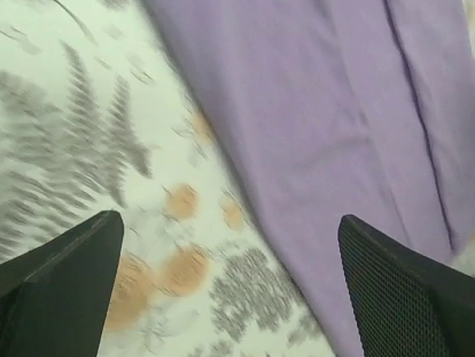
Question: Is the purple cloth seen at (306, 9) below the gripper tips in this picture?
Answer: No.

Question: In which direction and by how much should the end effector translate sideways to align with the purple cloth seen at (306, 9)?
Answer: Centering the tool tip on the purple cloth calls for a sideways translation of 4.6 cm to the right.

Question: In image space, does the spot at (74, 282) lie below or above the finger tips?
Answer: The spot at (74, 282) appears below the finger tips in the picture.

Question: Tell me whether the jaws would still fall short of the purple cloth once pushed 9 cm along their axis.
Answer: Yes.

